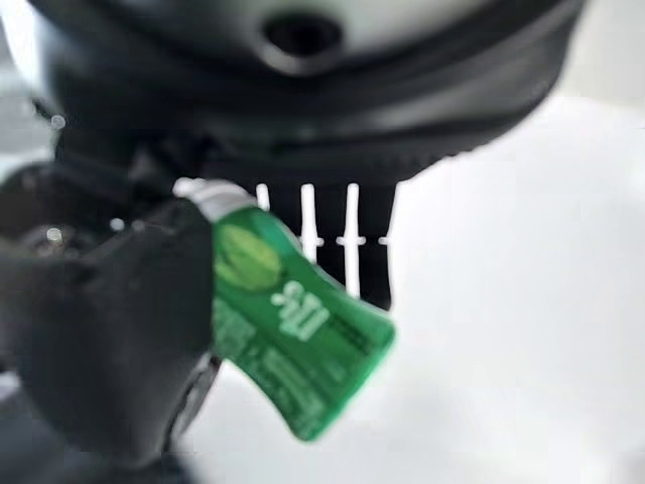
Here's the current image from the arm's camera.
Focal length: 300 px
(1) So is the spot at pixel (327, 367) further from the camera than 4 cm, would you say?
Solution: Yes.
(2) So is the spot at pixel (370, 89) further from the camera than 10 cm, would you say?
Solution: No.
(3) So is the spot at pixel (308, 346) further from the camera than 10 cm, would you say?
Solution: No.
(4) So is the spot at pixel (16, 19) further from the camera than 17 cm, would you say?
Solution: No.
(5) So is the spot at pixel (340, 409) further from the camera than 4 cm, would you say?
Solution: Yes.
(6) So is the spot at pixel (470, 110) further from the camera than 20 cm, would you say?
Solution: No.
